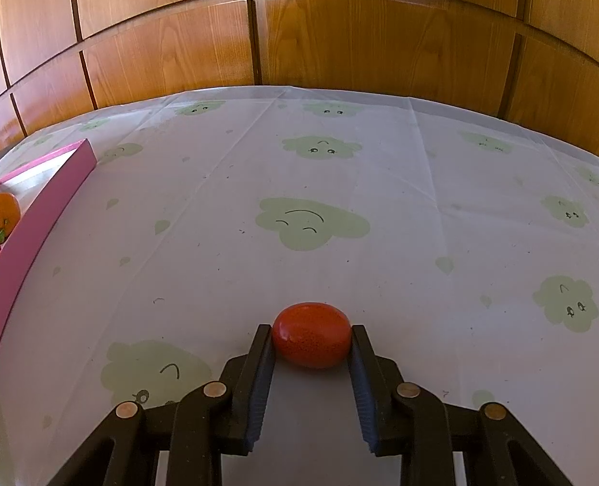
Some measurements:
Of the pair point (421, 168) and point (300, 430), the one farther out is point (421, 168).
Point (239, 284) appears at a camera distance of 0.146 m.
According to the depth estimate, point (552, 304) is 0.127 m from the camera.
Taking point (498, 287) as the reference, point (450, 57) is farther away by 0.184 m.
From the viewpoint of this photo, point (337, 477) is 0.081 m away.
